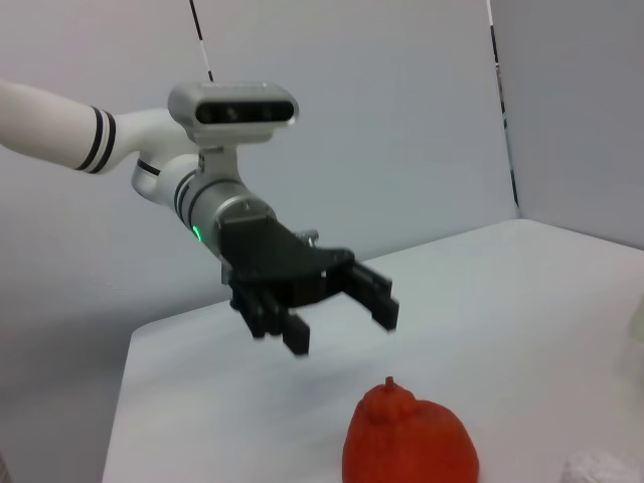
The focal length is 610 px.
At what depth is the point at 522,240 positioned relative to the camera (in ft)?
2.75

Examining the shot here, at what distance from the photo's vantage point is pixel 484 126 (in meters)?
0.91

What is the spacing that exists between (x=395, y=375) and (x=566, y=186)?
1.408 ft

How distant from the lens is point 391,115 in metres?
0.88

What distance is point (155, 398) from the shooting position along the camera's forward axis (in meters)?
0.60

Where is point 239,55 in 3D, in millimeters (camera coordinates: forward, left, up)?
(823, 119, 252)

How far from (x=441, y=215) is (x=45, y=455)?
26.31 inches

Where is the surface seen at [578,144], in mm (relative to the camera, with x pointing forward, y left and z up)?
(773, -314, 125)

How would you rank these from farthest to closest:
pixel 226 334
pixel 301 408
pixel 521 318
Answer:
pixel 226 334, pixel 521 318, pixel 301 408

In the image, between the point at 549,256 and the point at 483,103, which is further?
the point at 483,103

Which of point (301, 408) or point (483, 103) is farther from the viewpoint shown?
point (483, 103)

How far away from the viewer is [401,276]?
80.0 cm

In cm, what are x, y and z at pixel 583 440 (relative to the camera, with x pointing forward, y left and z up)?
(40.0, -16.5, -12.8)

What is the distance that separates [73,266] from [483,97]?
624 mm

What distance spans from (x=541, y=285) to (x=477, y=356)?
6.87 inches

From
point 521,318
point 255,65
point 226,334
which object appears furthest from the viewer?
point 255,65

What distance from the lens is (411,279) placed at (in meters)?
0.78

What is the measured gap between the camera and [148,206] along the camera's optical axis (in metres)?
0.83

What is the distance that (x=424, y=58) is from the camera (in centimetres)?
87.0

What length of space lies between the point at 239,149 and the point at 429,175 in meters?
0.28

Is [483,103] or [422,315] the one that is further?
[483,103]

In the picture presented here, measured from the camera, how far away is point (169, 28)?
2.619 ft

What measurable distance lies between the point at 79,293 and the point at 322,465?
1.730 ft
